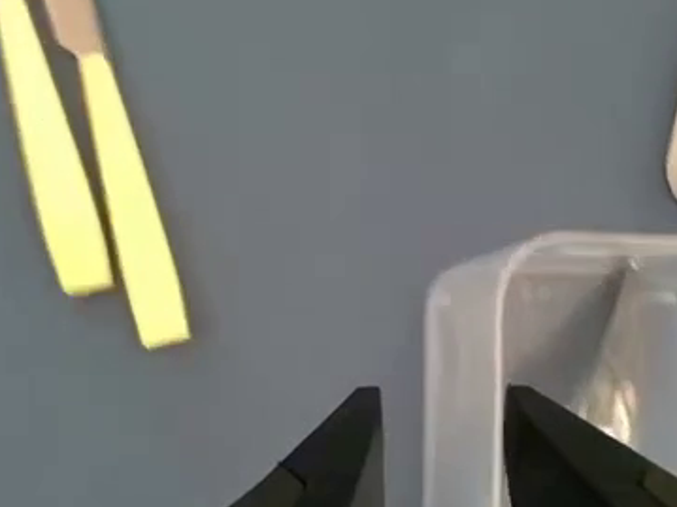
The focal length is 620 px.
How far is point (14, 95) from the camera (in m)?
0.220
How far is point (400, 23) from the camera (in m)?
0.273
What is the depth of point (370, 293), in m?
0.277
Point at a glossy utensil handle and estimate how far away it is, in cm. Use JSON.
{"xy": [65, 208], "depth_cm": 22.4}
